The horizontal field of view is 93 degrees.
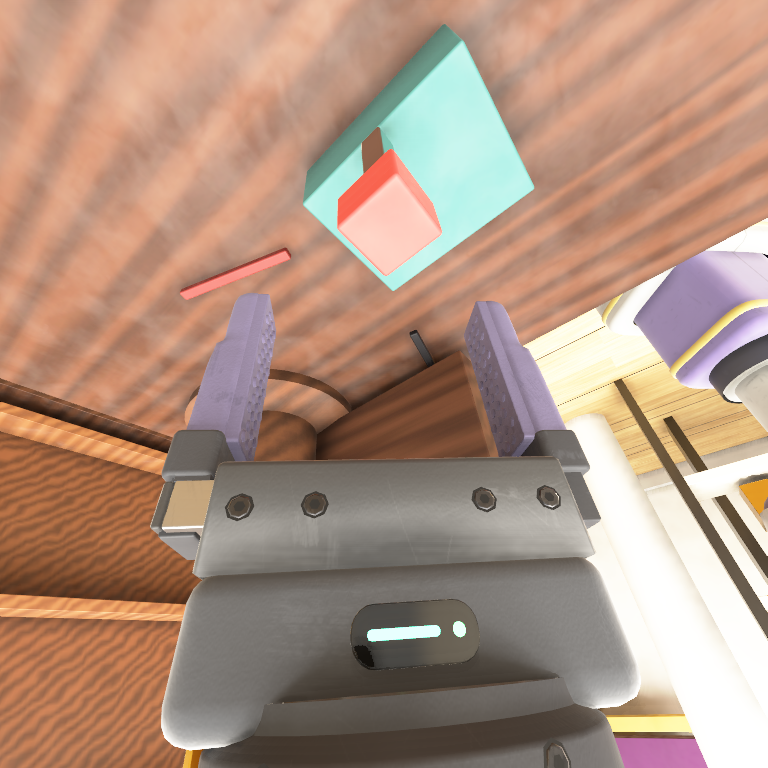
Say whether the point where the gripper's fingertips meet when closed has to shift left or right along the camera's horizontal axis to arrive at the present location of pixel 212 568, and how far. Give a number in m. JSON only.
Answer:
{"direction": "left", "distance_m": 0.024}

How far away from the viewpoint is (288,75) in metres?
0.259

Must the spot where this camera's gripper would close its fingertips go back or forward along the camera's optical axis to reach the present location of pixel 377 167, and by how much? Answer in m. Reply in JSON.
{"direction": "forward", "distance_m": 0.037}

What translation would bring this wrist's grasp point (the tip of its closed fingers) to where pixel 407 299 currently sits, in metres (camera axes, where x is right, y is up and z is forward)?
(0.031, 0.075, 0.296)

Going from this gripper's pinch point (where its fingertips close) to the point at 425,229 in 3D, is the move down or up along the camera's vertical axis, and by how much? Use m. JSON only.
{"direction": "up", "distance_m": 0.047}

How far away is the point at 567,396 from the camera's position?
6.546 ft

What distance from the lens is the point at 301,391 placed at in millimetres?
512

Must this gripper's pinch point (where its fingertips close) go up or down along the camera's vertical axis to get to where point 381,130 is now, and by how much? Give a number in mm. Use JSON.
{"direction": "up", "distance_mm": 134}

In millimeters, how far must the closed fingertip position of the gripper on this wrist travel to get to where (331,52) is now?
242

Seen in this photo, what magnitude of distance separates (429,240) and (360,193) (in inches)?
1.49

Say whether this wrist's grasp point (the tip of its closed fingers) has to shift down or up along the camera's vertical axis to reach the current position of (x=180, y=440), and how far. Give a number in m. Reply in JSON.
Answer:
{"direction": "down", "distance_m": 0.036}

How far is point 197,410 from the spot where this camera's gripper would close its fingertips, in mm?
66

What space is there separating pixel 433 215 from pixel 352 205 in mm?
38

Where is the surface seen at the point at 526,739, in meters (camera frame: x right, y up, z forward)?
(0.016, -0.039, 0.040)

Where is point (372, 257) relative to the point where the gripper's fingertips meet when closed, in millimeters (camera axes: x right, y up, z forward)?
(-2, 38, 49)

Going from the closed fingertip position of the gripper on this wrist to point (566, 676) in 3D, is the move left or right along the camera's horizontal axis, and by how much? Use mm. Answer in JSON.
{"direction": "right", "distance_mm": 30}

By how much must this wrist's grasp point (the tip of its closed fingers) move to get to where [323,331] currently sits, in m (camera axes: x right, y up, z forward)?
(-0.072, 0.042, 0.325)

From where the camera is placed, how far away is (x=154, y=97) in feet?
0.863

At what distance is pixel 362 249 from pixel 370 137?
10.4cm

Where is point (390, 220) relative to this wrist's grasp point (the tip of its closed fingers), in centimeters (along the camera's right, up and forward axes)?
(0.6, 5.0, 3.5)
